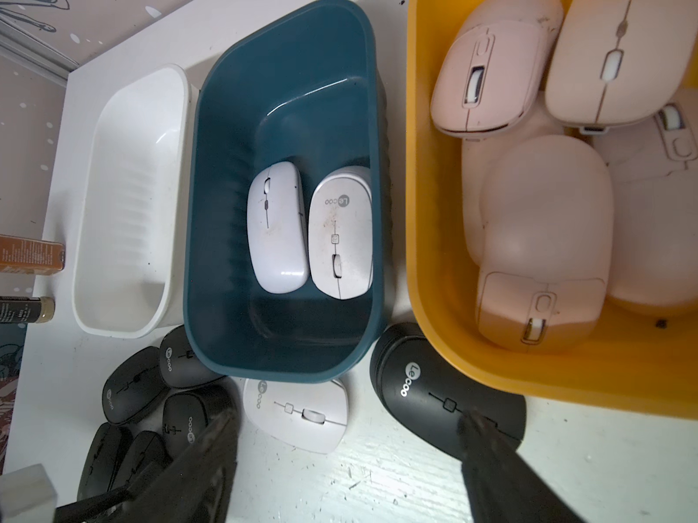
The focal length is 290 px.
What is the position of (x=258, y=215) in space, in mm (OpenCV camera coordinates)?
(-80, -38, 258)

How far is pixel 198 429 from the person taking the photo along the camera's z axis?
0.836 ft

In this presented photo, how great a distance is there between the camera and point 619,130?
0.503ft

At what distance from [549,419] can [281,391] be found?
0.585ft

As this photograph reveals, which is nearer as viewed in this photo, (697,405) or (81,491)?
(697,405)

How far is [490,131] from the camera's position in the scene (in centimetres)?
16.9

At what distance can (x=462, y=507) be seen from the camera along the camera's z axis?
19.0 cm

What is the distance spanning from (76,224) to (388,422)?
54.4 cm

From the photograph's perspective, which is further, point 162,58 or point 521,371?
point 162,58

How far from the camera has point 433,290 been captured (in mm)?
177

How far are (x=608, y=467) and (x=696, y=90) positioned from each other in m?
0.19

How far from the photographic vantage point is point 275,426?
0.23m

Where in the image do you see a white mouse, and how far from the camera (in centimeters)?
(296, 413), 22.0 centimeters

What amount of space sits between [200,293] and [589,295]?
25.4cm

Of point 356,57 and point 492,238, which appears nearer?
point 492,238

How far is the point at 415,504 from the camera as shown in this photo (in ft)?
0.67

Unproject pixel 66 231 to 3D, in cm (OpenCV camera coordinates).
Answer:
(-45.6, -4.6, 47.2)

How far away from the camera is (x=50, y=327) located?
456 millimetres
